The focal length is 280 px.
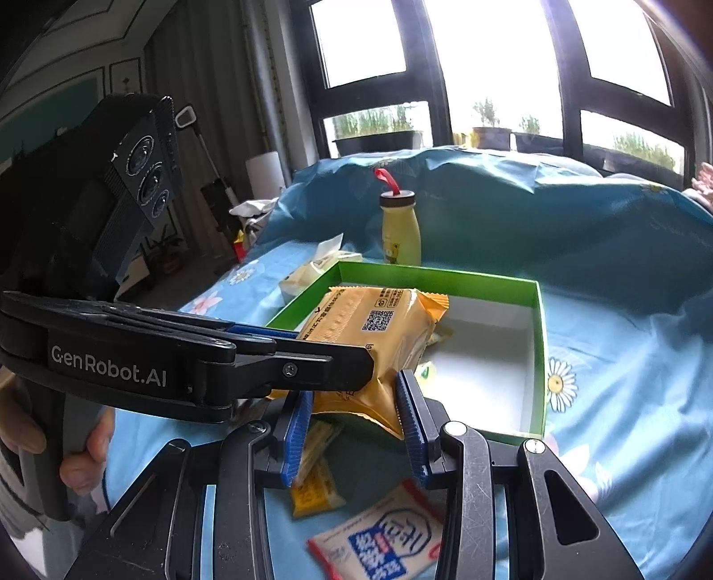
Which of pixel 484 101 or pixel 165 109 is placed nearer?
pixel 165 109

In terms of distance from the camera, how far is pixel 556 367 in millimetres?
242

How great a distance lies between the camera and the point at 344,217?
655 millimetres

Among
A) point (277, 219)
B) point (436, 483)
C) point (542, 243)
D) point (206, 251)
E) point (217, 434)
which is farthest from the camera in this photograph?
point (206, 251)

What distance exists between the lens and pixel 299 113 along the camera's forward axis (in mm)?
1138

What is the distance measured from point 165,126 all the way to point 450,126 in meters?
1.218

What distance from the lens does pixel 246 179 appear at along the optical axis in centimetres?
135.1

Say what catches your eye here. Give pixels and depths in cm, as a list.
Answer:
- box (539, 339): 20.8 cm

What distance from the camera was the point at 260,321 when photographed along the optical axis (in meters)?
0.407

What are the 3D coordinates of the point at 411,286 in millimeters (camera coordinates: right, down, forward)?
(74, -25, 351)

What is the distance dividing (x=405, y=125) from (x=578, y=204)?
41.19 inches

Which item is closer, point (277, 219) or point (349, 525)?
point (349, 525)

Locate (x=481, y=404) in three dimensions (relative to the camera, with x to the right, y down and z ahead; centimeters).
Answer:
(12.3, 9.6, 23.3)

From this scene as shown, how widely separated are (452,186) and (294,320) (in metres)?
0.397

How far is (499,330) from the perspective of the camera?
1.019 feet

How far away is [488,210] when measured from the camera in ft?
1.444

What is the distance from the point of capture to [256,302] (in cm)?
46.1

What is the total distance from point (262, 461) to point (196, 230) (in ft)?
8.342
